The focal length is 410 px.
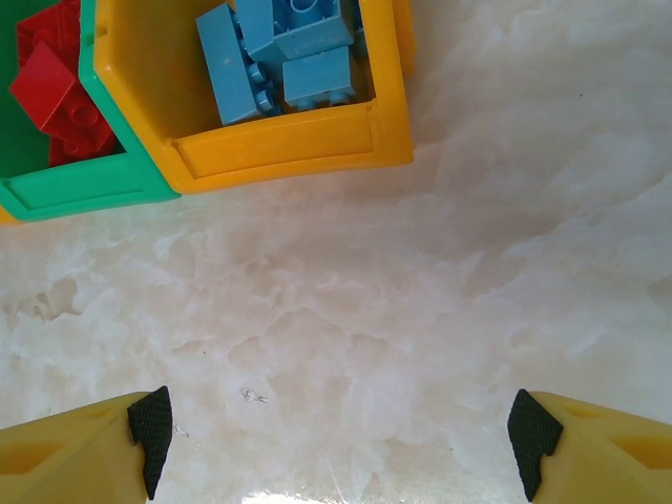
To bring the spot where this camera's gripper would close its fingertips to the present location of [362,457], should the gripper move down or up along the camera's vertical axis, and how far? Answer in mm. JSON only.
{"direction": "down", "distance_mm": 59}

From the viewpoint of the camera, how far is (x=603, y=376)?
0.163m

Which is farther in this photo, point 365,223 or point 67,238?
point 67,238

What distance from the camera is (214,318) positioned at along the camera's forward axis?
231 millimetres

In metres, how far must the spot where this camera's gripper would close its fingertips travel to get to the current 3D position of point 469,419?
0.109

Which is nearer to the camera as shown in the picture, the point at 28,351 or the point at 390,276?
the point at 390,276

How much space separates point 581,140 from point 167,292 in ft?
0.746

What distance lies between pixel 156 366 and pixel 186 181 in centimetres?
11.5

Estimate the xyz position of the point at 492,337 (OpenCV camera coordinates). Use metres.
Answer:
(0.068, 0.035, 0.179)

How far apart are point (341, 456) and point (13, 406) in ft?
0.790

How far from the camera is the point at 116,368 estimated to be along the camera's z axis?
0.253m

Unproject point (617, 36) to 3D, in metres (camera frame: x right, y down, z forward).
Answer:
(0.120, -0.094, 0.173)

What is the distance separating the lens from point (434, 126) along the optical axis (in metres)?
0.198

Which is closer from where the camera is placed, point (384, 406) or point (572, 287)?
point (572, 287)

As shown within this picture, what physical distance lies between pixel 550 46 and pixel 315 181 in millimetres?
125

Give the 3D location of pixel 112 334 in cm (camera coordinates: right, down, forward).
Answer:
(-14.0, 4.9, 25.6)

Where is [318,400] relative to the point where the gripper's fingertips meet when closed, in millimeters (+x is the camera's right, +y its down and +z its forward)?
(-9, 36, 111)

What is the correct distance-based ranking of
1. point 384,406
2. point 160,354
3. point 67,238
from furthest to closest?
point 67,238 → point 160,354 → point 384,406

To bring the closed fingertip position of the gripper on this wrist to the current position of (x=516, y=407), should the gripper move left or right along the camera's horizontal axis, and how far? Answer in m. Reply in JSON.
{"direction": "right", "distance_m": 0.040}

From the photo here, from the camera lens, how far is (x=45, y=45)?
20.3 cm

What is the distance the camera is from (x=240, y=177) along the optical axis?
7.64 inches

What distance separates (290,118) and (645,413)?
18.2 centimetres

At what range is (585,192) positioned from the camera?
0.564 feet

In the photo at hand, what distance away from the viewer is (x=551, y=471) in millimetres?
78

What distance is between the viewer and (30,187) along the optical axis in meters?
0.232

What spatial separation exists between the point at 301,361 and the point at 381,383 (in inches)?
1.66

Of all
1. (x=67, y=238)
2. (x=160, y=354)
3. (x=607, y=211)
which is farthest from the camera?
(x=67, y=238)
